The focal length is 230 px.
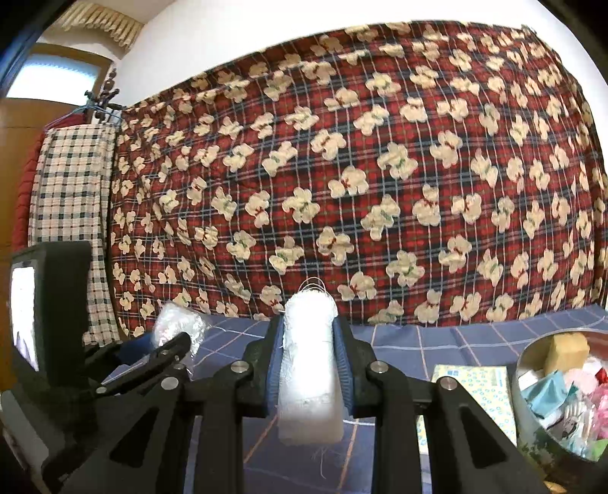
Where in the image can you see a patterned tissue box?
[475,388]

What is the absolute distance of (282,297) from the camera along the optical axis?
1.679ft

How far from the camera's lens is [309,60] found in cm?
42.6

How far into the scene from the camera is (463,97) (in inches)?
12.63

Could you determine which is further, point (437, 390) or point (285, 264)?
point (285, 264)

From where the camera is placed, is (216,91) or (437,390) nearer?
(437,390)

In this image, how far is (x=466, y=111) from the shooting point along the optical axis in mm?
321

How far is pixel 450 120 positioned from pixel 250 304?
2.030 feet

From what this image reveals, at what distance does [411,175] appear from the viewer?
0.39 meters

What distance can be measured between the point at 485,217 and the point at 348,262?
1.002ft

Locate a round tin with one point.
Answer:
(524, 410)

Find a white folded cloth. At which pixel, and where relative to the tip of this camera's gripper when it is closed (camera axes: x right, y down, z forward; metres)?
(310, 365), offset (0.000, 0.010, -0.032)

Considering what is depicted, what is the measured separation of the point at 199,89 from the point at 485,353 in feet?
3.16

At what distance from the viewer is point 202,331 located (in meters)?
0.20

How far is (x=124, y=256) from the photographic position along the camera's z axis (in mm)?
676

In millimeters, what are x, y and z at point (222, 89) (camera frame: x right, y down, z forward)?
(-224, -456, 466)

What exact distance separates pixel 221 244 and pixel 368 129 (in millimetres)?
413

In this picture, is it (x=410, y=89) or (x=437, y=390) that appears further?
(x=410, y=89)

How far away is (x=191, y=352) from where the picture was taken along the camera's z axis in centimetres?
18.6

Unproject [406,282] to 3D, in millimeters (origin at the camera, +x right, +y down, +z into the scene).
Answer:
(197, 41, 430)
